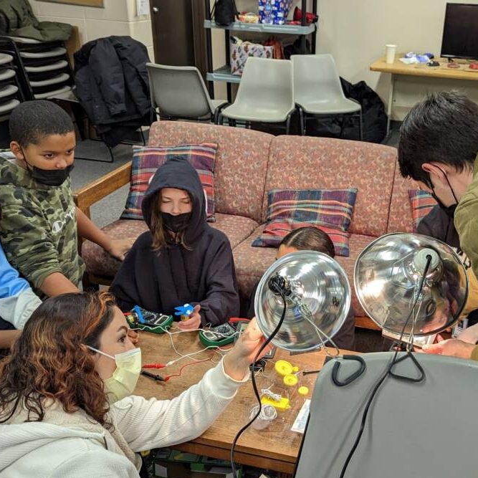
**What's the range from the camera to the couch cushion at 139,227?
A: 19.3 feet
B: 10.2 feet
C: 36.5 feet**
B: 10.2 feet

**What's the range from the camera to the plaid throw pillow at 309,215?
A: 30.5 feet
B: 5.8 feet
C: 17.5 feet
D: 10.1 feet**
D: 10.1 feet

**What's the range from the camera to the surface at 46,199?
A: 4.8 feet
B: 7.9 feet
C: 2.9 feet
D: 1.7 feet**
B: 7.9 feet

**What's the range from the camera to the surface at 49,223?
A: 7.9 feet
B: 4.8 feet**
A: 7.9 feet

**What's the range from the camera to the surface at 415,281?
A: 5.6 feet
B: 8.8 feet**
A: 5.6 feet

